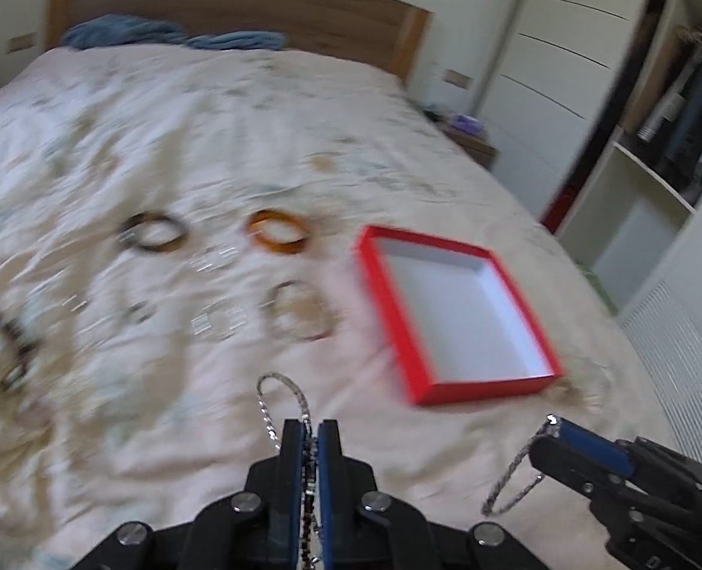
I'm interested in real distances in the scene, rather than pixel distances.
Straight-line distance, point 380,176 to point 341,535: 63.7 cm.
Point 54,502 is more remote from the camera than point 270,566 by 9.3 cm.
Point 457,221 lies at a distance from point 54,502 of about 61.9 cm.
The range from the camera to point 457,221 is 58.3 cm.
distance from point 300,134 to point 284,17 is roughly 119.2 cm
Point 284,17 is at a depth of 138.1 cm.
